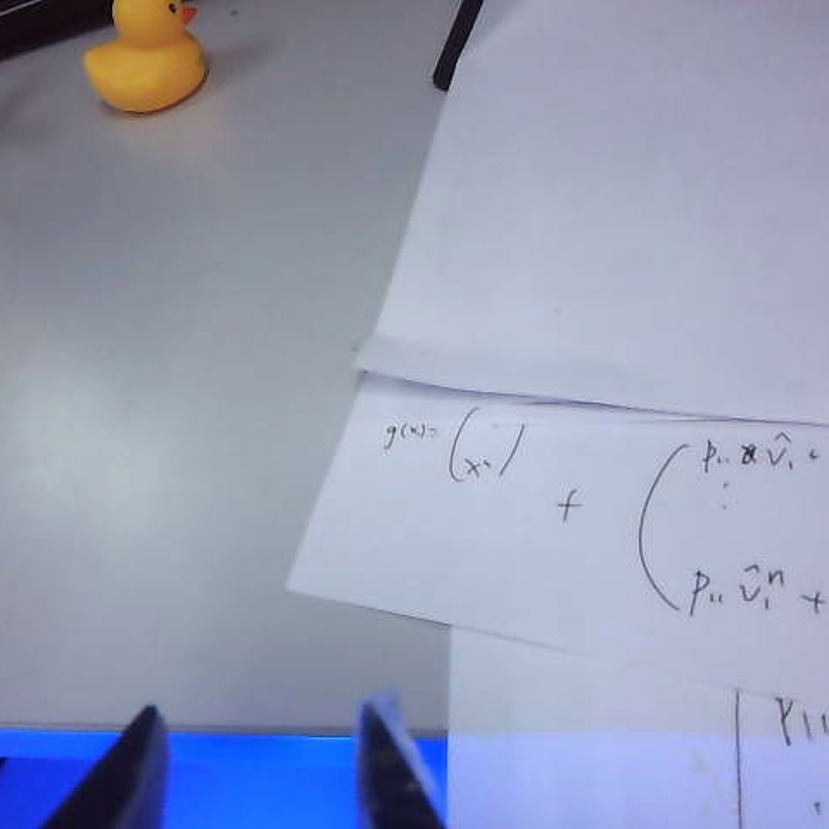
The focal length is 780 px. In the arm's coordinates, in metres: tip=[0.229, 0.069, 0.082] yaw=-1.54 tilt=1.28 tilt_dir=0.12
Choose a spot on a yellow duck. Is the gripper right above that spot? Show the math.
Yellow duck: at (145, 57)
Where the gripper would land: below the image
Offset right in the image ≈ -0.085 m
Offset up in the image ≈ 0.282 m
Image right, in the arm's axes = (cos(yaw), sin(yaw)) = (cos(-1.54), sin(-1.54)) = (0.031, -1.000)
Image up, in the arm's axes = (-sin(yaw), cos(yaw)) = (1.000, 0.031)
Move = offset right · image right + offset up · image up = -0.085 · (0.031, -1.000) + 0.282 · (1.000, 0.031) = (0.279, 0.094) m
New position = tip + move = (0.229, 0.069) + (0.279, 0.094) = (0.508, 0.163) m
Distance to move = √(0.279² + 0.094²) = 0.294 m
Lined up (within 0.02 m)? 0.294 ≥ 0.02, so no
